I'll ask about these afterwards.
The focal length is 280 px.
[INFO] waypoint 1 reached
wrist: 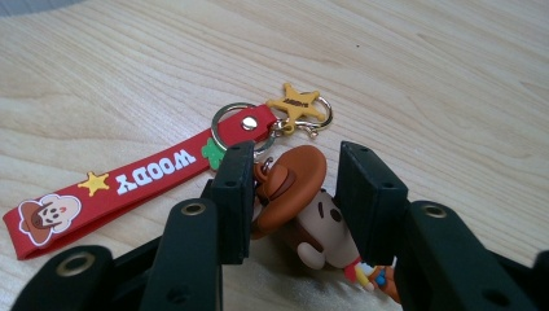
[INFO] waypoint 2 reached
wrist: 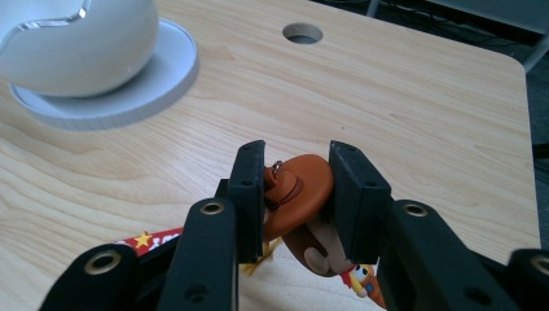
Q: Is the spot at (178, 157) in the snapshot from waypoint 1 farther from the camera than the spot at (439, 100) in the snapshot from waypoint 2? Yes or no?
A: no
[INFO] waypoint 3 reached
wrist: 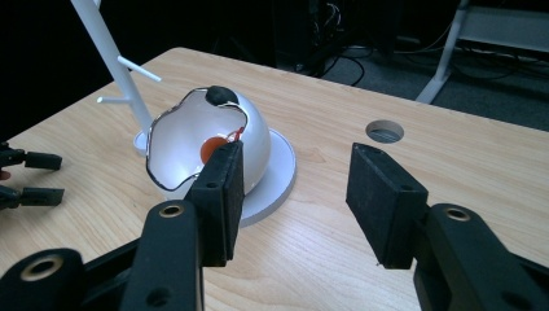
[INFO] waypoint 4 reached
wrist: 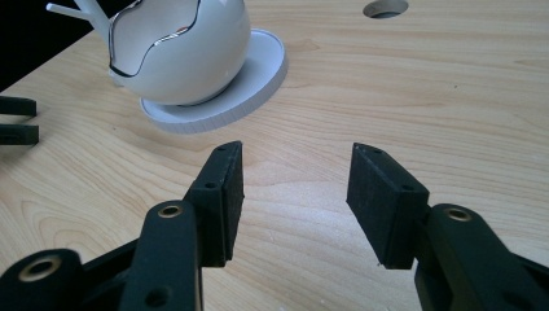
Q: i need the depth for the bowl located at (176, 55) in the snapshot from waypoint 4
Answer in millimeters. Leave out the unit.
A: 206
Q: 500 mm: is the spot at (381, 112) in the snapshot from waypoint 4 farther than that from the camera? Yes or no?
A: no
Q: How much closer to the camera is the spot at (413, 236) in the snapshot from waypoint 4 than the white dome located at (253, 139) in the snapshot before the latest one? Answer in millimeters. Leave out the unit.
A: 184
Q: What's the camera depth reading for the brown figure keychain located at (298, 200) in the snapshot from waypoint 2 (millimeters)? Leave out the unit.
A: 93
